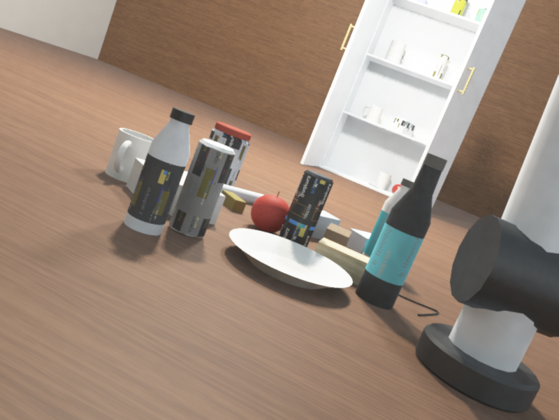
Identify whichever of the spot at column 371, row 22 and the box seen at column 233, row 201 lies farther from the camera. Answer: the spot at column 371, row 22
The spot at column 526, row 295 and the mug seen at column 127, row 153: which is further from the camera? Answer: The mug seen at column 127, row 153 lies farther out.
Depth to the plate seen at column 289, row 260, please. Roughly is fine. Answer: I'd estimate 84 centimeters.
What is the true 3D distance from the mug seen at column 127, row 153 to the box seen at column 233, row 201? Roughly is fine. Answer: About 22 centimeters.
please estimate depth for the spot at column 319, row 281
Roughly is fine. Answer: I'd say 80 centimeters.
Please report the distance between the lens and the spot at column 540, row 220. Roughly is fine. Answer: Depth: 60 centimeters.
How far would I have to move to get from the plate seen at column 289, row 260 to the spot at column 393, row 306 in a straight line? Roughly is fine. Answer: Around 17 centimeters.
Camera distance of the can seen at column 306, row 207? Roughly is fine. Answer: Maybe 91 centimeters.
